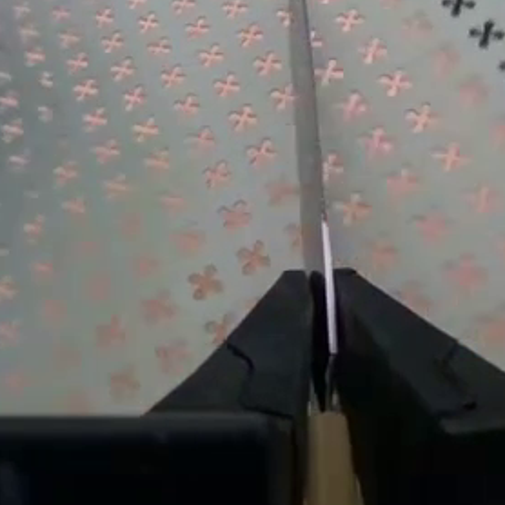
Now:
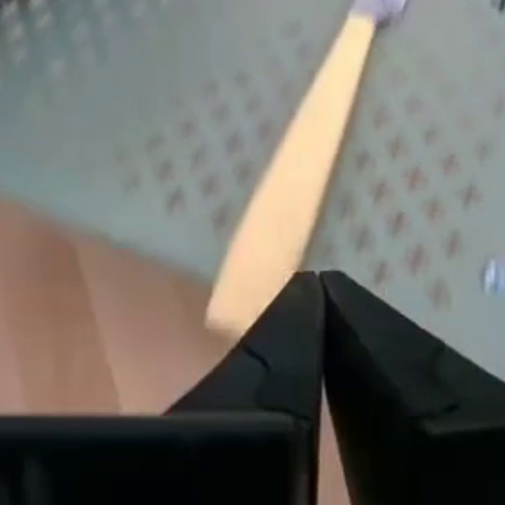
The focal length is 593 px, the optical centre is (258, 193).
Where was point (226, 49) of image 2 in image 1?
hidden
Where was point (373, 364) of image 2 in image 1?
on the gripper
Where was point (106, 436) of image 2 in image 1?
on the gripper
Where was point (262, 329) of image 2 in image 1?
on the gripper
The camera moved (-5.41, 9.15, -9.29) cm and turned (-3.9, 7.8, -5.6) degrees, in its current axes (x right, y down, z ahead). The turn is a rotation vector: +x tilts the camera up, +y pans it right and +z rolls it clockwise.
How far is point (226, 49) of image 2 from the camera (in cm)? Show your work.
Match in image 1: hidden, so can't triangulate
Depth by eye ≈ 20.4 cm
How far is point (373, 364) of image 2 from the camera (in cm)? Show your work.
Match in image 1: it moves with the camera, so can't triangulate
Depth by eye ≈ 7.0 cm
